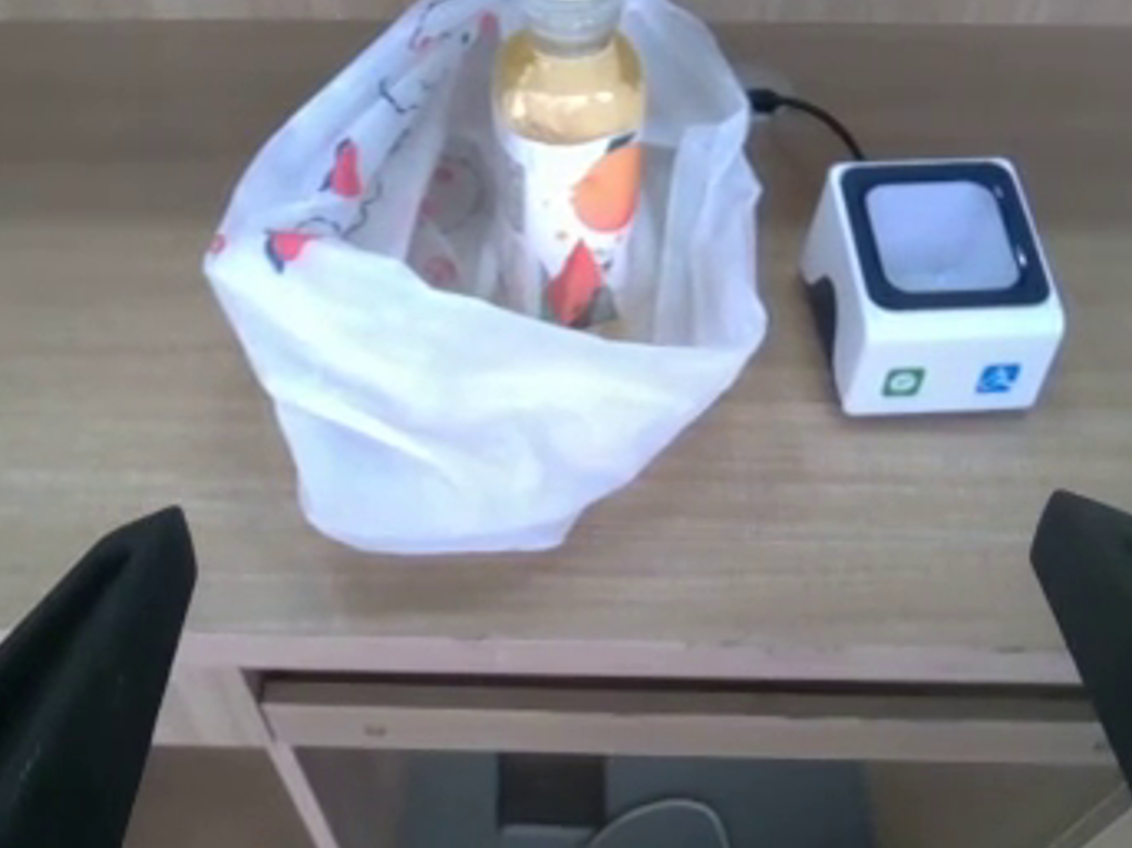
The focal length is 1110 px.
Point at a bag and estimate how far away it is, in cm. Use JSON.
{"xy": [476, 417], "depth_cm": 43.4}
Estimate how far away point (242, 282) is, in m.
0.436
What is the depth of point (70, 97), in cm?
67.8
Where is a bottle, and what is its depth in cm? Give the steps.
Position in the image: (569, 90)
Edge pixels: (503, 151), (638, 151)
Apparent span = 638 - 503 = 135 px
True span ~ 5.7 cm
Distance = focal length * true span / apparent span = 1110 * 5.7 / 135 = 46.9 cm
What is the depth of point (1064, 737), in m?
0.553
